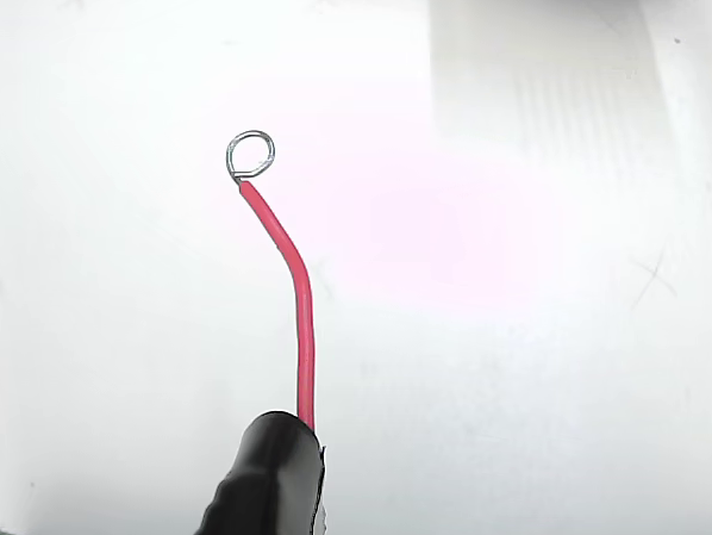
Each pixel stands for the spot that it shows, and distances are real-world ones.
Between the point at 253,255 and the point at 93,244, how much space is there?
56 mm

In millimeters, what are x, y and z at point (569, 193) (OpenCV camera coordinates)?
(73, -25, 272)

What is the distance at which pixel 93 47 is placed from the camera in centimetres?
30.5

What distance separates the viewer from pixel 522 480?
23.0 cm

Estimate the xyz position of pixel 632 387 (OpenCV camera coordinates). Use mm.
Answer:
(86, 38, 241)

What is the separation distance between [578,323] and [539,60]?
10.7 centimetres

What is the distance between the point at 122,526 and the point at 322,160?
0.139 metres

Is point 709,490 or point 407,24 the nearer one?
point 709,490

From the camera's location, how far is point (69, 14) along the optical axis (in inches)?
12.34

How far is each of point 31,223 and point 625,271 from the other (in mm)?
205

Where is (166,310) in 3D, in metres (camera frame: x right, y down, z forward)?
(-0.060, 0.014, 0.255)

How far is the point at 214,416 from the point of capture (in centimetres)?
24.0

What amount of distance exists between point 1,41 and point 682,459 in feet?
1.016

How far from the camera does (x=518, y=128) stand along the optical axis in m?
0.284

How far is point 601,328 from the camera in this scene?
250 mm

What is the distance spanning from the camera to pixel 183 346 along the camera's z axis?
250 millimetres

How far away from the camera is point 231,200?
272 mm

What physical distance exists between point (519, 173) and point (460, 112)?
3.2 cm

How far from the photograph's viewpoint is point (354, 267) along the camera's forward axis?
0.261 m
